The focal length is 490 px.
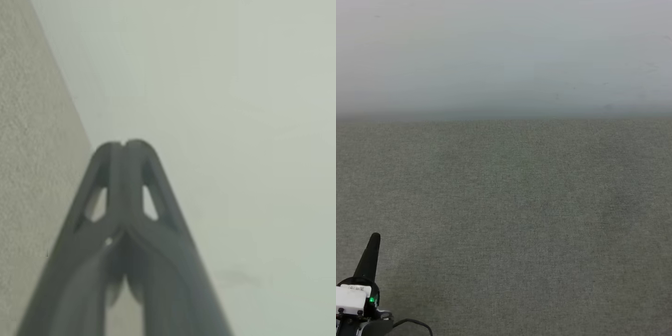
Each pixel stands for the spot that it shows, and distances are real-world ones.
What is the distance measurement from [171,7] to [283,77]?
0.596ft

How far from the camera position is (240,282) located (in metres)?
0.952

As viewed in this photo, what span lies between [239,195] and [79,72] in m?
0.328

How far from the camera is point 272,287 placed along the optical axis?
956mm

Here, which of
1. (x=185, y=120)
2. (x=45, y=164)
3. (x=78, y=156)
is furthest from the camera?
(x=185, y=120)

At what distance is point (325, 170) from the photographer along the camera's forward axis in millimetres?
773

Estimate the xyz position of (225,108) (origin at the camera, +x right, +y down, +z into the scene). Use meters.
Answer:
(0.081, -0.086, 0.698)

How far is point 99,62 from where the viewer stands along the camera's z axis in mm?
649

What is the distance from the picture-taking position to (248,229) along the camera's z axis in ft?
2.819

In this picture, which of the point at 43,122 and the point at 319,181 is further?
the point at 319,181

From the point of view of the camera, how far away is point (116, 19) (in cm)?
60.9

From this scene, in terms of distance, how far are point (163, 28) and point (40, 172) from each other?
0.339 meters

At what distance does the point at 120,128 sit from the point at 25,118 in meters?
0.384

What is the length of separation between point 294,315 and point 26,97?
2.698 feet

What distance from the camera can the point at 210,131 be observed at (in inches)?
28.54

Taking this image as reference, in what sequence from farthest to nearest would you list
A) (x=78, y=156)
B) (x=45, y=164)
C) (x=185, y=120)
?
(x=185, y=120) → (x=78, y=156) → (x=45, y=164)

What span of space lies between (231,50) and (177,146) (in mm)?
175

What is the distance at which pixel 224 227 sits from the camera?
857mm

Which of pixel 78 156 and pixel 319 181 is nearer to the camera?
pixel 78 156

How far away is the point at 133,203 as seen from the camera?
8.5cm

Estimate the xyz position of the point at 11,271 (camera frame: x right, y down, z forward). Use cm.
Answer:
(-9.1, 6.0, 28.9)

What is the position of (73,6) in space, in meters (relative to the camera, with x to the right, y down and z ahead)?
(-0.118, -0.203, 0.595)

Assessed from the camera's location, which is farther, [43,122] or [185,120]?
[185,120]
